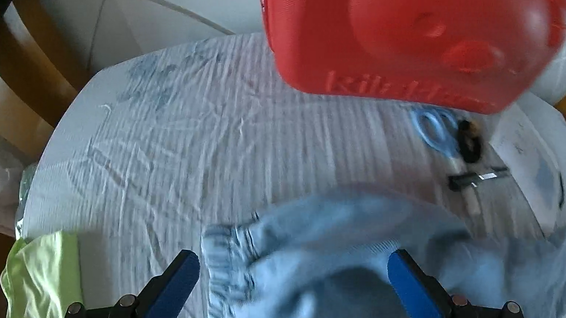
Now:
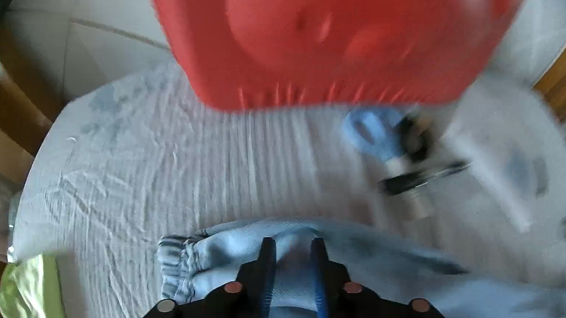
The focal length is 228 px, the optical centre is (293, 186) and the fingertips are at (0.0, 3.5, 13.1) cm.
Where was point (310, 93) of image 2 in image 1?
[392, 88]
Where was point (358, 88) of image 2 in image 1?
[432, 90]
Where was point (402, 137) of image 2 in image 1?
[460, 139]
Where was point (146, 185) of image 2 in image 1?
[204, 159]
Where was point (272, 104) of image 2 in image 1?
[355, 92]
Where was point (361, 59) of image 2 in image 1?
[448, 67]
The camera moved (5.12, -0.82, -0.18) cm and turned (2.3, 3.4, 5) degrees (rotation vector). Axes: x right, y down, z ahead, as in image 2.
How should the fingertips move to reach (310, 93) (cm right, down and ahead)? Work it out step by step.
Same point in image 1: (392, 88)
Lens distortion: too large to triangulate
Estimated depth ≈ 19.0 cm
Right of the camera ≈ 1.5 cm
Down from the camera ≈ -8.3 cm
From the fingertips = (right, down, depth) - fingertips = (1.5, -8.3, 19.0) - (0.0, 3.5, 13.1) = (1.5, -11.8, 5.9) cm
Would closing now pinch that exact spot? no
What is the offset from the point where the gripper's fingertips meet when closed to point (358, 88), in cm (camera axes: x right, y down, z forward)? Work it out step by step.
Same point in image 1: (432, 90)
Lens distortion: too large to triangulate
Estimated depth ≈ 18.6 cm
Right of the camera ≈ 5.9 cm
Down from the camera ≈ -8.9 cm
From the fingertips = (right, down, depth) - fingertips = (5.9, -8.9, 18.6) - (0.0, 3.5, 13.1) = (5.9, -12.4, 5.5) cm
Would closing now pinch that exact spot? no
